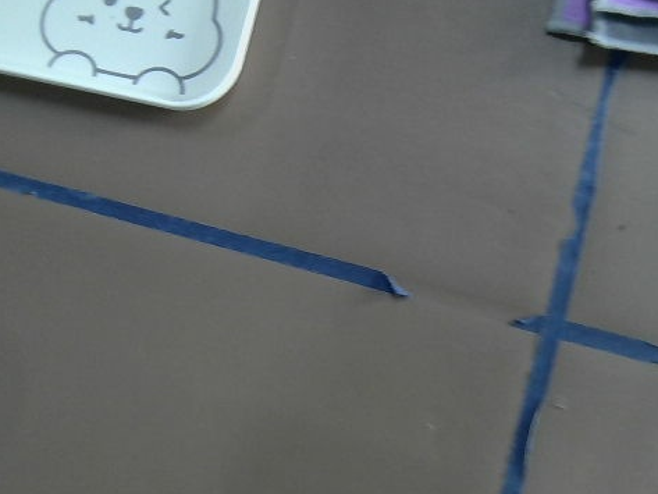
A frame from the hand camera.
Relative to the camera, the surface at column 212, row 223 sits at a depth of 0.356 meters.
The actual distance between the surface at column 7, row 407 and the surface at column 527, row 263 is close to 0.292 meters.
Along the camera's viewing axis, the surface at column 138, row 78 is 0.375 meters out.
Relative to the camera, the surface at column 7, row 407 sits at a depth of 0.359 meters.
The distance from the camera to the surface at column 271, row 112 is 0.360 meters.
